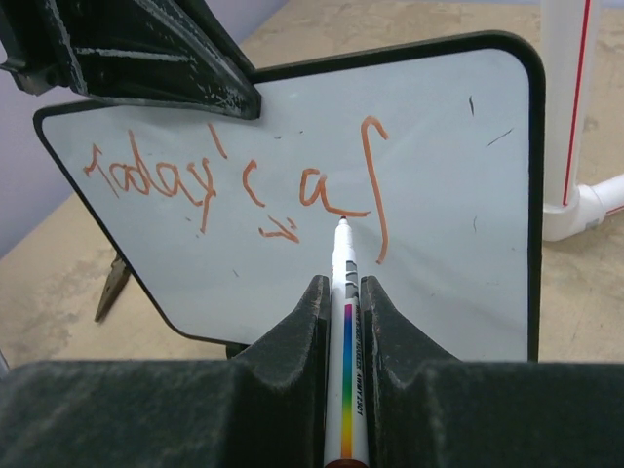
Prompt: Which has more distance from the camera: pixel 260,348 or pixel 278,239? Answer in JSON.
Response: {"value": "pixel 278,239"}

Prompt: Tell me the distance between pixel 566,40 and pixel 260,348. Use centimeters. Answer in JSON.
Response: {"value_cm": 19.6}

Prompt: Along the viewing direction, how far away is pixel 251,74? Use centimeters. Answer in JSON.
Response: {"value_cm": 19.6}

Prompt: Which is nearer to us in this shot, pixel 576,334 or pixel 514,134? Answer in JSON.
Response: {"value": "pixel 514,134"}

Prompt: What distance is pixel 566,40 from the camera at? Use centimeters. Answer in JSON.
Response: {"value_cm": 18.7}

Prompt: Tell me the distance from the viewpoint to pixel 219,341. Use centimeters. Answer in JSON.
Response: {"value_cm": 35.9}

Prompt: Distance between pixel 514,134 and pixel 576,334 please
Use centimeters. Answer in JSON.
Response: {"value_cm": 18.3}

